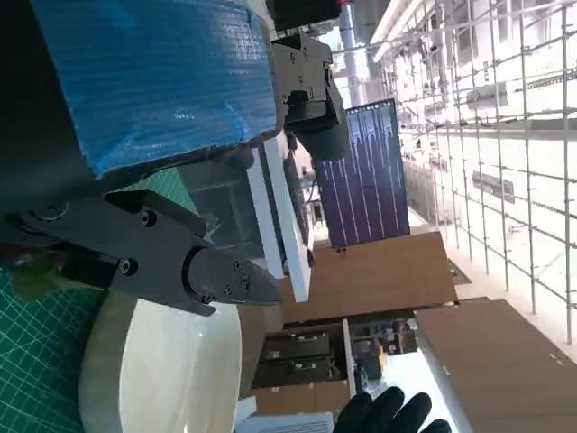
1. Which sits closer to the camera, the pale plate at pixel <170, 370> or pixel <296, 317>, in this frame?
Of the pale plate at pixel <170, 370> and pixel <296, 317>, the shallower in depth is the pale plate at pixel <170, 370>.
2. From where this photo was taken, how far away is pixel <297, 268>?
From the viewpoint of this photo, pixel <297, 268> is 1.42 m away.
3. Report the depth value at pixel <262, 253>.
Measured from the camera, pixel <262, 253> is 1.66 m away.
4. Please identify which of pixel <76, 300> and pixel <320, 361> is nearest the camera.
Of the two, pixel <76, 300> and pixel <320, 361>, the one nearest the camera is pixel <76, 300>.
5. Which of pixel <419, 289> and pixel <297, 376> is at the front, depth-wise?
From the camera's viewpoint, the closer of pixel <419, 289> and pixel <297, 376> is pixel <297, 376>.
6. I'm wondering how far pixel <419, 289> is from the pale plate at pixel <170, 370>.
Straight-line distance, the pale plate at pixel <170, 370> to pixel <419, 289>: 3.83 m.
